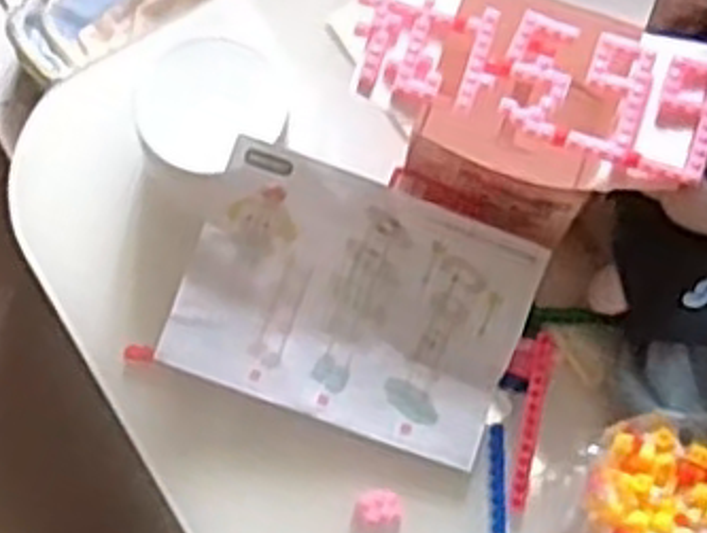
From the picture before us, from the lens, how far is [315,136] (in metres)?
0.672

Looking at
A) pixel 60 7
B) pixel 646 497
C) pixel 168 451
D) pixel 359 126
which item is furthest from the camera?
pixel 60 7

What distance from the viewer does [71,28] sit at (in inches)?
32.24

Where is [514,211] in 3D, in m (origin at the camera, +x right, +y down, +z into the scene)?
(0.082, -0.028, 0.612)

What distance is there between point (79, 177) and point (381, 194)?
0.560ft

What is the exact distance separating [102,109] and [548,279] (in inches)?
10.12

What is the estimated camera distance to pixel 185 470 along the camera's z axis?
0.613 meters

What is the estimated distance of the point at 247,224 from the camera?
1.910 feet

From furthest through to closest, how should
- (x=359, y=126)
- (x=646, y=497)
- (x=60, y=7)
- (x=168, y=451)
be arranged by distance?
(x=60, y=7), (x=359, y=126), (x=168, y=451), (x=646, y=497)

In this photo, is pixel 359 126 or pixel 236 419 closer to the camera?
pixel 236 419

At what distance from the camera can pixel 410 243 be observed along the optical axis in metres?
0.591

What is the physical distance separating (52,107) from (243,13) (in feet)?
0.397

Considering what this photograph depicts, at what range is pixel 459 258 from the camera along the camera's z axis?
1.945 ft

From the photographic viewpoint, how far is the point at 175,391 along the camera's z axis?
618 millimetres

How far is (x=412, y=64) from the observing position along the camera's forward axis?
0.570 meters

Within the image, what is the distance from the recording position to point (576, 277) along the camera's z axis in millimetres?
609

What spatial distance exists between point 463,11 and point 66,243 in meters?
0.242

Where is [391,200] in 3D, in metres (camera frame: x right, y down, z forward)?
(0.019, -0.033, 0.586)

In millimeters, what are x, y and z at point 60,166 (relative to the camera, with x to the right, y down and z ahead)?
(-159, -54, 637)

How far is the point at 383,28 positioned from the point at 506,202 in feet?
0.357

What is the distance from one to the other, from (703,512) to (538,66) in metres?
0.220

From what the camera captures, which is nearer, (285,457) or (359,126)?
(285,457)

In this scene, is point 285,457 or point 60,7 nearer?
point 285,457
